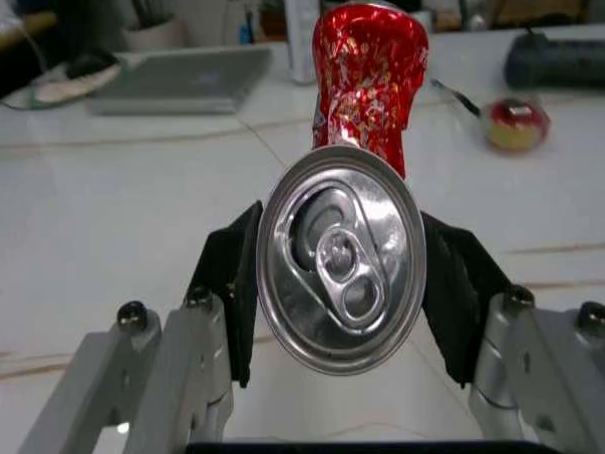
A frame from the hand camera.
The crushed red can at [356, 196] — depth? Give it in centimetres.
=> 11.6 centimetres.
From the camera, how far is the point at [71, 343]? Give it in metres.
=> 0.281 metres.
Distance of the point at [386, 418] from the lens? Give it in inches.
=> 8.3 inches.
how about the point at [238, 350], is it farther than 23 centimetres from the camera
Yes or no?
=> No.
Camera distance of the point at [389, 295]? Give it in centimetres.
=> 11.0 centimetres.
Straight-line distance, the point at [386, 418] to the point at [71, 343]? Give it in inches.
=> 10.6 inches.
